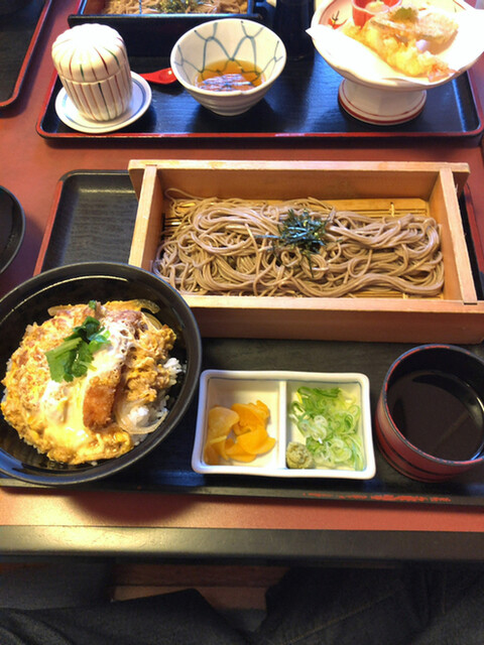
The physical width of the dried seaweed garnish at 300,234 comes out to 2.0 inches.
The longest side of the white divided plate at 278,418 is approximately 5.2 inches.
The maximum extent of the soba noodle at 286,270 is roughly 9.4 inches.
